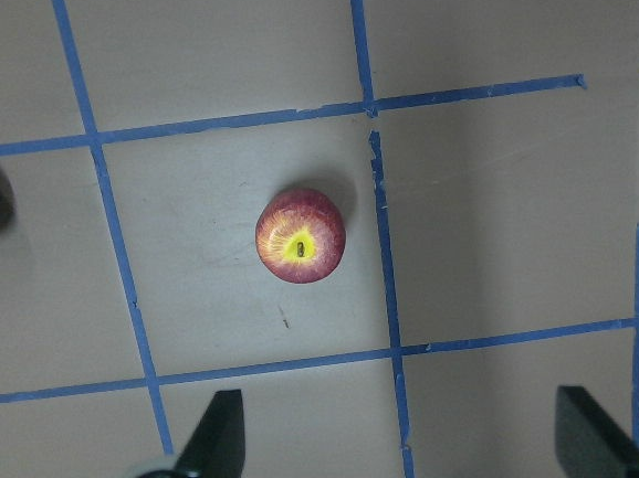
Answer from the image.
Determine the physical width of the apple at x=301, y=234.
0.074 m
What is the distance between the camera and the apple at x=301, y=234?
0.403 m
